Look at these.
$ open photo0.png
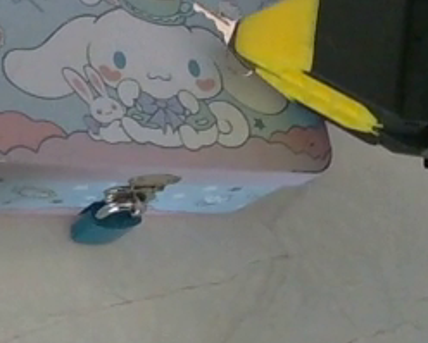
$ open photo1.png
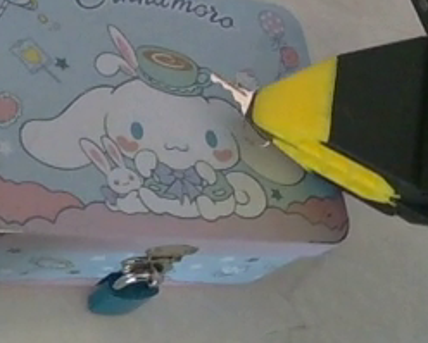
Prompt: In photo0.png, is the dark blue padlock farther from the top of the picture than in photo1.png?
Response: No

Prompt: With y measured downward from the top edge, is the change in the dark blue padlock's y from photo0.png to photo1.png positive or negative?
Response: Positive

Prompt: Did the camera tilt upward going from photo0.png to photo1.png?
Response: Yes

